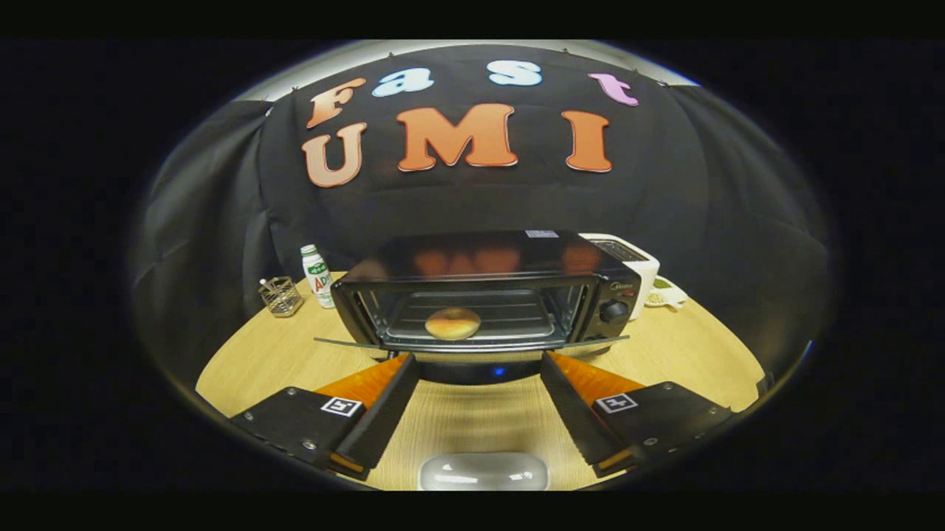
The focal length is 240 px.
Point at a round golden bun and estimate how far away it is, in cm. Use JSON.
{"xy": [453, 324], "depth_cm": 31.4}
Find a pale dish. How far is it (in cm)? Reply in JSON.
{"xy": [664, 296], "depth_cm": 47.7}
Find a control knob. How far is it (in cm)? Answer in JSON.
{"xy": [613, 311], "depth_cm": 24.3}
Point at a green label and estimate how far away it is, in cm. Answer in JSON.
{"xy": [317, 276], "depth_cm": 50.5}
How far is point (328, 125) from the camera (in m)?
0.65
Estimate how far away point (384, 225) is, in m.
0.87
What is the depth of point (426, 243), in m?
0.41
